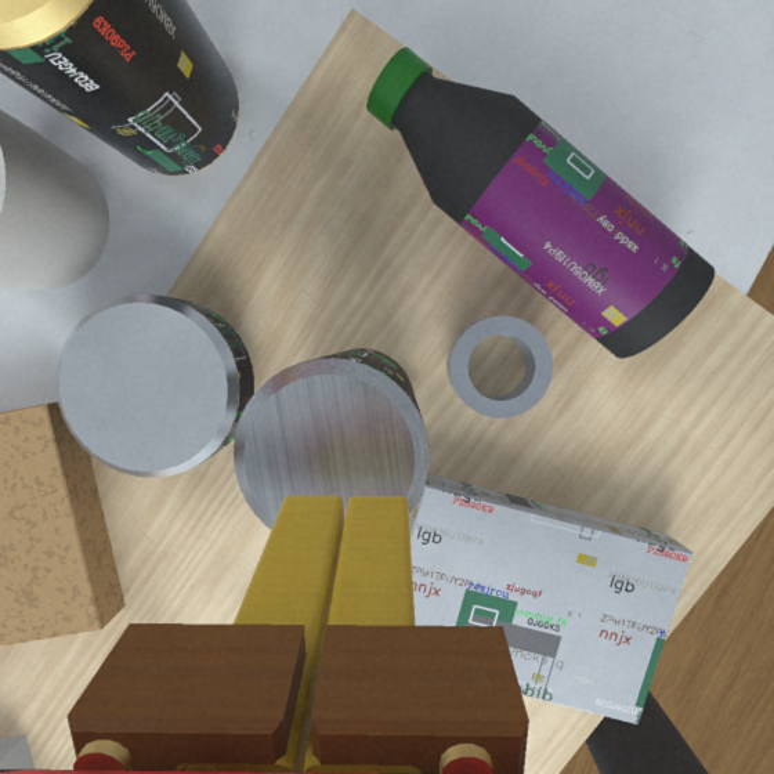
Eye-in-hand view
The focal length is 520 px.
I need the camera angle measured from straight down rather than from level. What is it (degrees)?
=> About 5 deg.
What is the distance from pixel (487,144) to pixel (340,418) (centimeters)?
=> About 13 centimetres.
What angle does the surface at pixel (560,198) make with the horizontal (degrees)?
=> About 2 deg.
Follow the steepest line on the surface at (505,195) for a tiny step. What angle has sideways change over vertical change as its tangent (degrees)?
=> About 61 deg.
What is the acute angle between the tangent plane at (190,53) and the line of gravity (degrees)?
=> About 0 deg.
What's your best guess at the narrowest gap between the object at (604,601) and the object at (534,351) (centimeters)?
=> About 4 centimetres.
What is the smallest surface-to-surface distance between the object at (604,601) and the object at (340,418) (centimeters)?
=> About 2 centimetres.
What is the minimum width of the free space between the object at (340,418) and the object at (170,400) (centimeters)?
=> About 3 centimetres.
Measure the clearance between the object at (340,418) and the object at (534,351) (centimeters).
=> About 2 centimetres.
